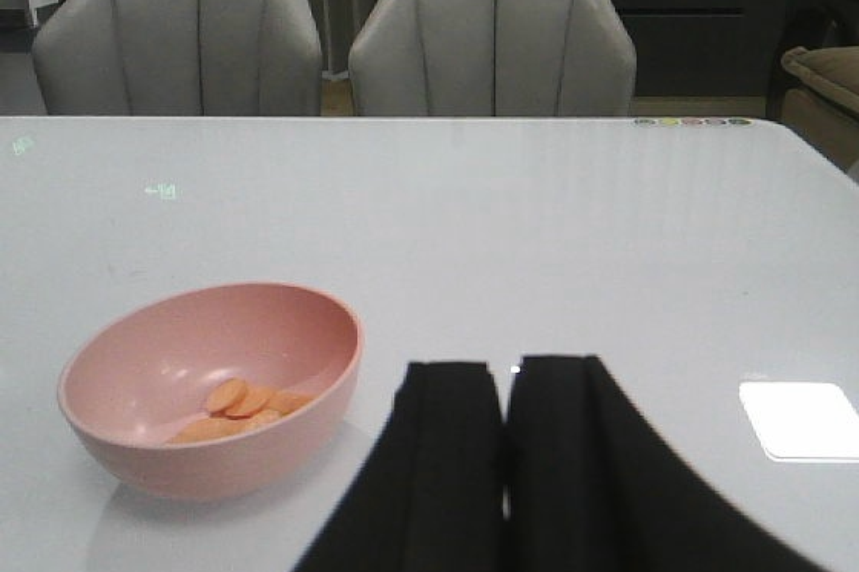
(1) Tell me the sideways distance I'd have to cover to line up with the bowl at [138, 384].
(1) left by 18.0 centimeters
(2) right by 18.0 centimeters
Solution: 1
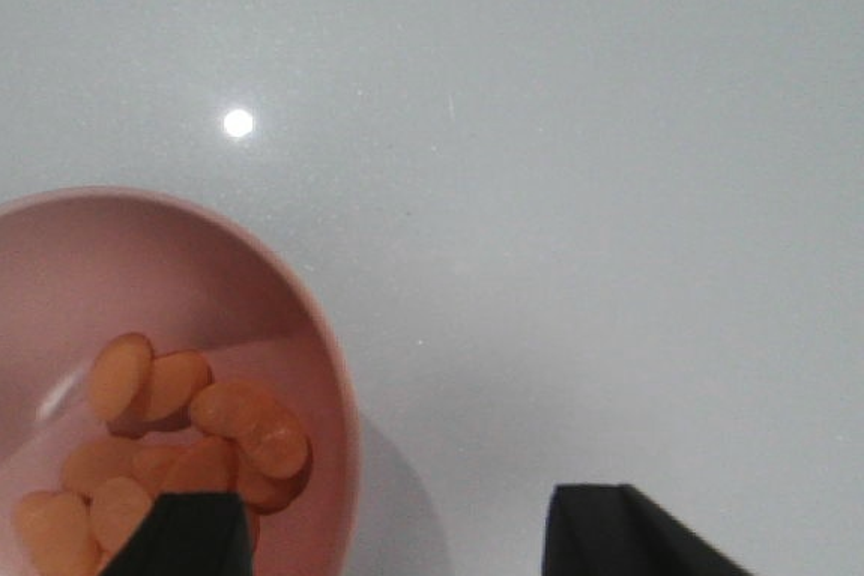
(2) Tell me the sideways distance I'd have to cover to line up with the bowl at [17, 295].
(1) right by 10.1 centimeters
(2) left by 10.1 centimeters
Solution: 2
